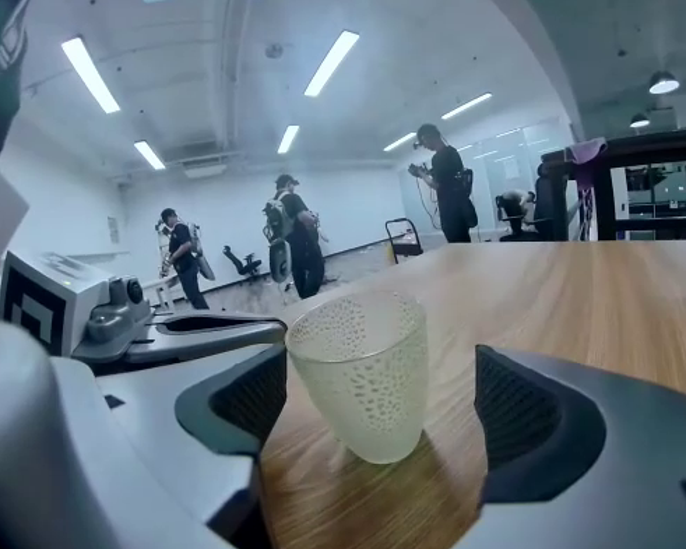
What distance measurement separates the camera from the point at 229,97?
2.62 m

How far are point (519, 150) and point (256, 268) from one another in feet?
23.03

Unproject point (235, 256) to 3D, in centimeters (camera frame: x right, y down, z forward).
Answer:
(-277.4, -41.4, 523.7)

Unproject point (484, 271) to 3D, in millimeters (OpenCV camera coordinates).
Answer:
(302, 1, 393)

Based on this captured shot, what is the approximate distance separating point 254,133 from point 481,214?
5.92 meters

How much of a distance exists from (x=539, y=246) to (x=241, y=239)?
5.86 metres

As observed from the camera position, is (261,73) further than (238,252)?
No

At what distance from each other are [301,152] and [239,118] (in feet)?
6.99

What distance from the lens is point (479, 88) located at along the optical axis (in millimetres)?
3029

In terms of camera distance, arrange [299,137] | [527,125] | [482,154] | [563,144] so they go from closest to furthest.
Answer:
1. [563,144]
2. [527,125]
3. [482,154]
4. [299,137]

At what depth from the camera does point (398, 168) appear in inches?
241.41

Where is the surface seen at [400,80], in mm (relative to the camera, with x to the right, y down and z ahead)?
(1013, -3841, 3025)

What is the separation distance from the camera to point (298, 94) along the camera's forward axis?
10.238 ft

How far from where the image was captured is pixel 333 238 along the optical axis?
5.94 meters

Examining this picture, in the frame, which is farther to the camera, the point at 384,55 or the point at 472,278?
the point at 384,55

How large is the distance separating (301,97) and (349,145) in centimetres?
263.0

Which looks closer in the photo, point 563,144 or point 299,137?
point 563,144

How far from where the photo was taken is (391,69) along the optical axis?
2.70 meters

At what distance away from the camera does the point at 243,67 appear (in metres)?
2.16

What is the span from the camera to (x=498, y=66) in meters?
2.20

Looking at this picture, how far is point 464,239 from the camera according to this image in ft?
5.66

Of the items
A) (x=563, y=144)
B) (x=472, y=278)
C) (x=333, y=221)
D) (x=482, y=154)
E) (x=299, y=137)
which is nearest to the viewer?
(x=472, y=278)

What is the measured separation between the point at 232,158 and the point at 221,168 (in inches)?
14.04
